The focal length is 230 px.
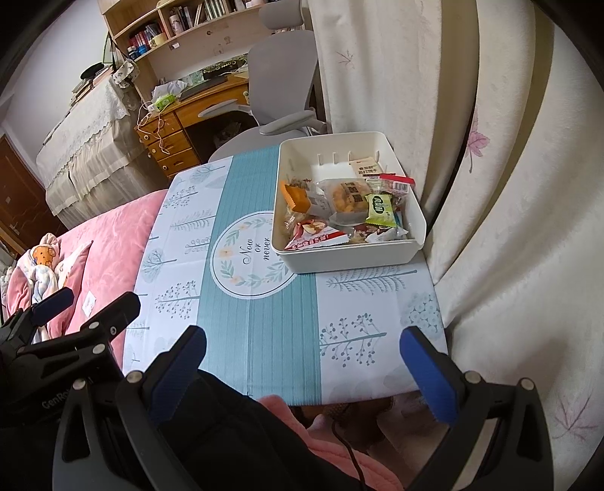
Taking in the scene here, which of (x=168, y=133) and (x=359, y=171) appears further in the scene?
(x=168, y=133)

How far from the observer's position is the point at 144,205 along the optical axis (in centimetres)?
83.9

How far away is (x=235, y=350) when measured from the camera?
372 mm

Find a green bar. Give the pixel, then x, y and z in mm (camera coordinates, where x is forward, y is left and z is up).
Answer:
[381, 209], at (369, -132, 86)

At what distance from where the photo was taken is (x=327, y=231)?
0.348 meters

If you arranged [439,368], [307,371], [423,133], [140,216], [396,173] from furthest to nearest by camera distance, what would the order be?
[140,216], [396,173], [307,371], [423,133], [439,368]

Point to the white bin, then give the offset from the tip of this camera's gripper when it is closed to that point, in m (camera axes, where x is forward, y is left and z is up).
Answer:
[412, 242], offset (0.209, -0.172, 0.065)

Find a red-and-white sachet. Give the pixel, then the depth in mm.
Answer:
[321, 236], 348 mm

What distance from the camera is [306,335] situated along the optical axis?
1.208 ft

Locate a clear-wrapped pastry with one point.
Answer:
[345,196]

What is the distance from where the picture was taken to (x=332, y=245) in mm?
343

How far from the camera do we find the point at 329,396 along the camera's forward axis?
0.313 meters

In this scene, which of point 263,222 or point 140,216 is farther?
point 140,216

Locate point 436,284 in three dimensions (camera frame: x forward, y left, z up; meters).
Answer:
(0.364, -0.240, -0.042)

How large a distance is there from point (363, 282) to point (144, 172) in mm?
1738

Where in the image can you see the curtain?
(509, 189)

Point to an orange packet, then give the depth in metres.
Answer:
[296, 198], 0.343 metres

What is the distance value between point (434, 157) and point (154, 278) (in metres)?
0.627

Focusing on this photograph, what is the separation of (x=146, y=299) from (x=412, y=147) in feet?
2.129

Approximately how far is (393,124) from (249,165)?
16.35 inches

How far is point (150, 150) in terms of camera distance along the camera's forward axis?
1.232 m

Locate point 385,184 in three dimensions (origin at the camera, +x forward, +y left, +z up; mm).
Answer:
(423, -164, 151)

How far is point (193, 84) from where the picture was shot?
4.110 ft
